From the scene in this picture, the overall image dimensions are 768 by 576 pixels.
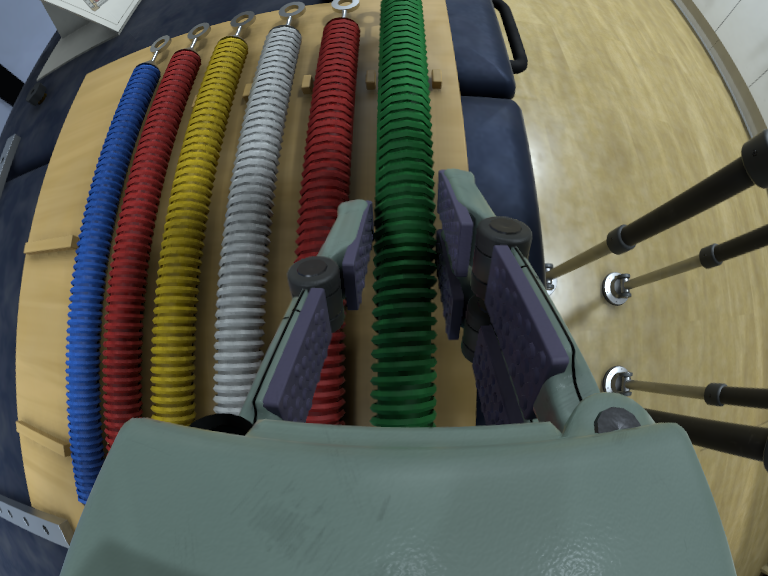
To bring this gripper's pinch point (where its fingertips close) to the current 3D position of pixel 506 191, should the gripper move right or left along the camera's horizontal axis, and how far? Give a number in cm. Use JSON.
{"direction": "right", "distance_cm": 6.5}

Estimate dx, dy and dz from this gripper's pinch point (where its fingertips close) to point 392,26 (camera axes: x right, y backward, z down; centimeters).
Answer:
(-0.3, -2.7, -12.5)

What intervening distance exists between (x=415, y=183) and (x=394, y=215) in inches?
0.68

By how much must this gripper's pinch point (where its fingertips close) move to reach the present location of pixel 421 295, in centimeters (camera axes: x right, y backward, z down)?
(0.6, -0.1, 2.0)

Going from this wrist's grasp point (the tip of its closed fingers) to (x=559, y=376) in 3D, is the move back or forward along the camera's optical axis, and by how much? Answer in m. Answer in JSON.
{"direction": "back", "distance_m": 0.076}

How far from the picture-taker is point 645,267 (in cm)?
88.4

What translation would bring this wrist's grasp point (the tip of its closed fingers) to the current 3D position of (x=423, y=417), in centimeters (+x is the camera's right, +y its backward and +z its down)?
(0.7, 0.6, 6.5)

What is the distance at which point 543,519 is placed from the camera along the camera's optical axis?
1.13 inches

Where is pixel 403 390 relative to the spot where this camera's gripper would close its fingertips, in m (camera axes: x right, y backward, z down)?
(-0.001, 0.004, 0.055)

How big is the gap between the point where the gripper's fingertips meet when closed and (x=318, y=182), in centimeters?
6.3

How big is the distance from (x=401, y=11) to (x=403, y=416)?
0.672 feet

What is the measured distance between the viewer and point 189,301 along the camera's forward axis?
168 mm

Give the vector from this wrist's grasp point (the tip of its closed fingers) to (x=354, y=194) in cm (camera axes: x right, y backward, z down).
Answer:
(-2.4, -6.1, -3.4)

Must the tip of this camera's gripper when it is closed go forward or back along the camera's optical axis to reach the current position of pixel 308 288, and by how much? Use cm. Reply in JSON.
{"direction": "back", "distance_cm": 3.6}

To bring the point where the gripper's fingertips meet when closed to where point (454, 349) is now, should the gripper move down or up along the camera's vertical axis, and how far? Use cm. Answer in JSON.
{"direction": "down", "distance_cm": 4.8}

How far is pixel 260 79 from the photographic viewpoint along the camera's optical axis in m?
0.182

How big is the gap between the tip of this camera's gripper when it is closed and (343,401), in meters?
0.082

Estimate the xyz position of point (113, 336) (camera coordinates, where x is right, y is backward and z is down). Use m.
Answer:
(-0.155, -0.160, 0.028)

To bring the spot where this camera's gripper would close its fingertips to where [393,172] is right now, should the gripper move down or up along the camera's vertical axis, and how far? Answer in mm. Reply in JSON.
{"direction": "up", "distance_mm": 30}
